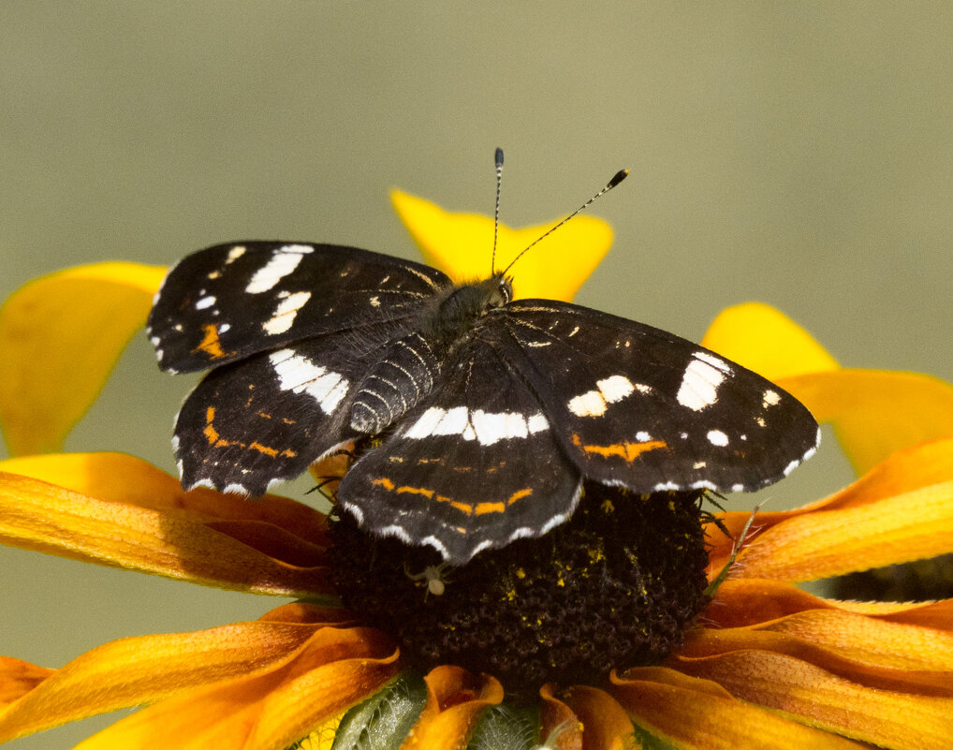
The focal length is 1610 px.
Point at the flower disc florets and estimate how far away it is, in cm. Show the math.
Pixel: (540, 592)
Edges: (352, 609), (703, 578)
Size in the image = sqrt((703 - 352)**2 + (609 - 578)**2) = 352 px
Real size ~ 1.8 cm
Depth = focal length * real size / size in the image = 1610 * 1.8 / 352 = 8.2 cm
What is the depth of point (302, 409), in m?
0.09
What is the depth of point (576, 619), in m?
0.08
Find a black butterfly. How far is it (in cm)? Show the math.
Pixel: (447, 393)
Edges: (153, 341), (810, 450)
Size in the image = sqrt((810 - 153)**2 + (450 - 341)**2) = 666 px
Real size ~ 3.6 cm
Depth = focal length * real size / size in the image = 1610 * 3.6 / 666 = 8.7 cm
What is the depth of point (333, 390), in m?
0.09
